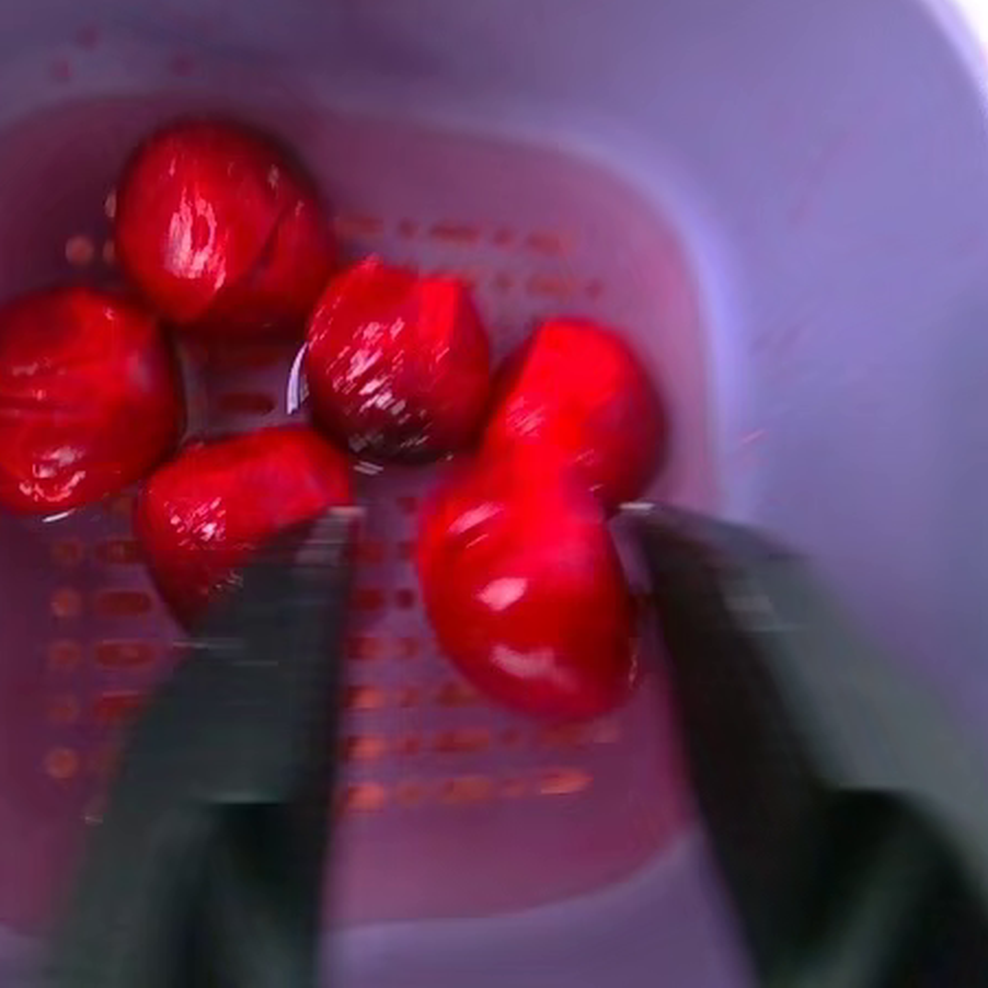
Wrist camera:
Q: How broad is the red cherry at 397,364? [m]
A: 0.025 m
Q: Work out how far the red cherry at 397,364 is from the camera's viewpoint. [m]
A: 0.114 m
